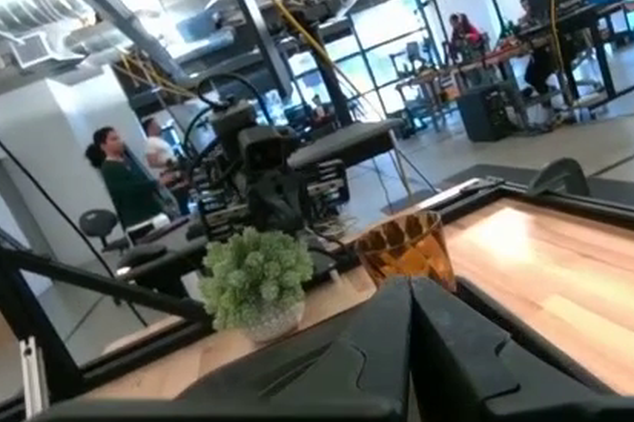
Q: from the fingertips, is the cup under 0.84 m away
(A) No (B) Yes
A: B
